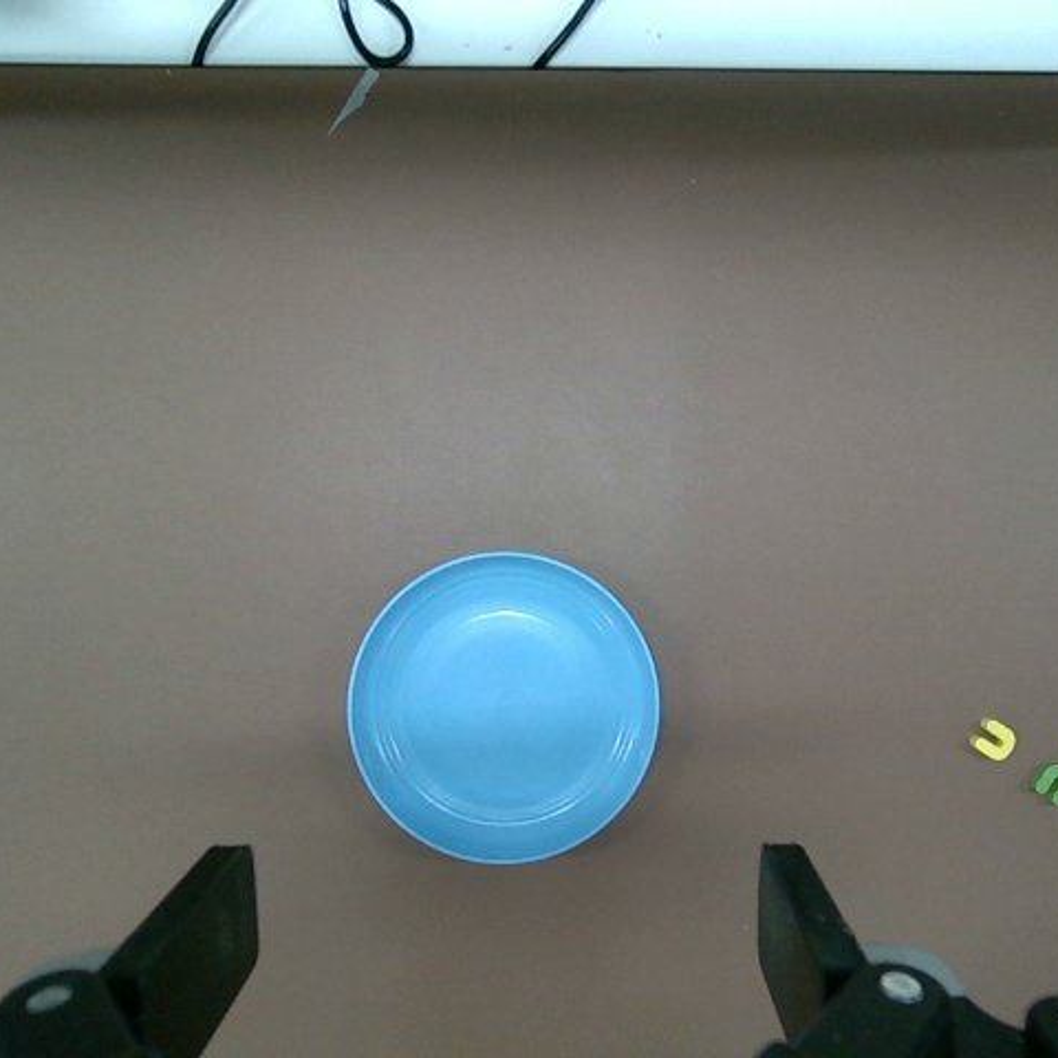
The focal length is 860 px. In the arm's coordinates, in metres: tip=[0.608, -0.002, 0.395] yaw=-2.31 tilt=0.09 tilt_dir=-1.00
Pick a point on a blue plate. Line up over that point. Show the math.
Blue plate: pixel (505, 693)
Where the gripper would land: (536, 635)
Gap right in the picture ~ -0.022 m
Gap up in the picture ~ -0.037 m
Picture right, in the arm's axes = (cos(yaw), sin(yaw)) = (cos(-2.31), sin(-2.31)) = (-0.674, -0.739)
Picture up, in the arm's axes = (-sin(yaw), cos(yaw)) = (0.739, -0.674)
Move = gap right * picture right + gap up * picture up = -0.022 * (-0.674, -0.739) + (-0.037) * (0.739, -0.674) = (-0.013, 0.041) m
Target = tip + move = (0.608, -0.002) + (-0.013, 0.041) = (0.595, 0.039) m
Length of the move = sqrt((-0.013)**2 + 0.041**2) = 0.043 m
Lined up already (within 0.02 m)? 0.043 >= 0.02, so no
